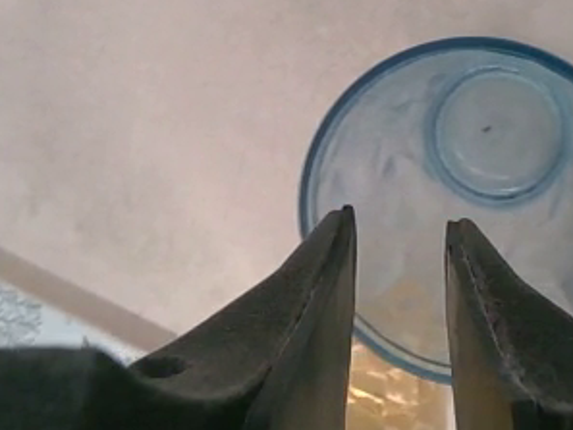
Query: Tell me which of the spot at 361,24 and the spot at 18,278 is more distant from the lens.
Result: the spot at 18,278
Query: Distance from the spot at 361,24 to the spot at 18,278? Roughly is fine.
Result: approximately 8 inches
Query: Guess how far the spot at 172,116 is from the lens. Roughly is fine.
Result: approximately 13 inches
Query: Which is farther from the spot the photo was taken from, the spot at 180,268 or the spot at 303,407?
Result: the spot at 180,268
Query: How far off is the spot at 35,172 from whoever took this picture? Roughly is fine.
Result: approximately 15 inches
